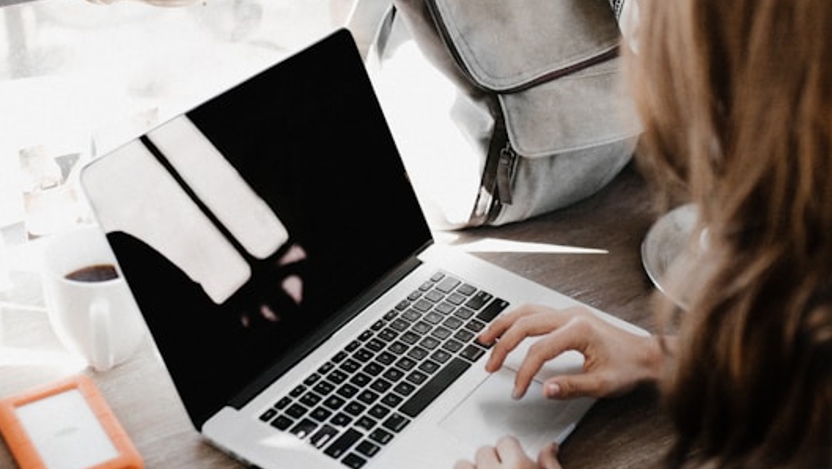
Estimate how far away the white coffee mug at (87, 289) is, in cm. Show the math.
Endpoints: (57, 234), (118, 365)
Real size ≈ 13.0 cm
Apparent size = √((118 - 57)² + (365 - 234)²) = 145 px
Focal length ≈ 1070 px
Distance = focal length · real size / apparent size = 1070 · 13.0 / 145 = 95.9 cm
